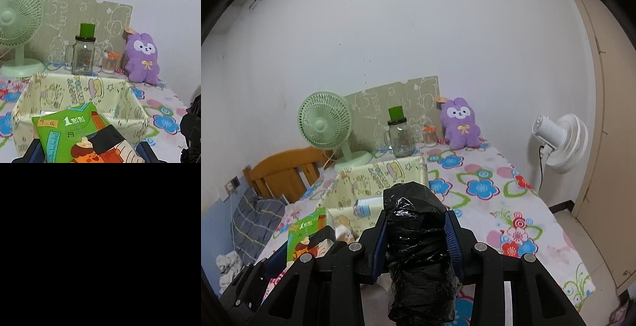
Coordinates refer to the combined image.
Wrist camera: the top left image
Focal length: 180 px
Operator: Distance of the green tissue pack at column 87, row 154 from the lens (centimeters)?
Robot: 10cm.
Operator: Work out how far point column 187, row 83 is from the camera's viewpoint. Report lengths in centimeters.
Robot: 85cm.
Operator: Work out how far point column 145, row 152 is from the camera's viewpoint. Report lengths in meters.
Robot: 0.10m.
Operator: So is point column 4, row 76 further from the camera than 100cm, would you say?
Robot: No.
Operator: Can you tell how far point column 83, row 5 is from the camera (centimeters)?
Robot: 66cm.
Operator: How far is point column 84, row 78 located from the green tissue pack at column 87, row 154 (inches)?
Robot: 10in.
